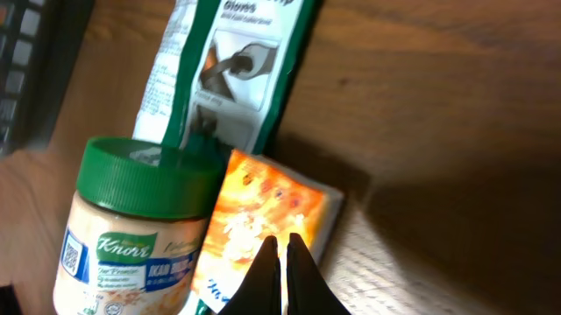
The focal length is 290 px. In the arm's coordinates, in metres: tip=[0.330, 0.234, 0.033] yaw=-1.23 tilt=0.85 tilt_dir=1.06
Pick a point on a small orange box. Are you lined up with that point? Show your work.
Small orange box: pixel (264, 222)
Where the gripper would land, going straight down: (334, 246)
Offset right in the picture ~ -0.017 m
Offset up in the picture ~ 0.011 m
Picture right, in the arm's axes = (cos(yaw), sin(yaw)) = (cos(-1.23), sin(-1.23)) = (0.334, -0.942)
Picture up, in the arm's axes = (-sin(yaw), cos(yaw)) = (0.942, 0.334)
Move = offset right * picture right + offset up * picture up = -0.017 * (0.334, -0.942) + 0.011 * (0.942, 0.334) = (0.005, 0.020) m
Goal = tip + move = (0.330, 0.234) + (0.005, 0.020) = (0.335, 0.254) m
Length of the move = sqrt(0.005**2 + 0.020**2) = 0.021 m
Lined up (within 0.02 m)? 0.021 >= 0.02, so no
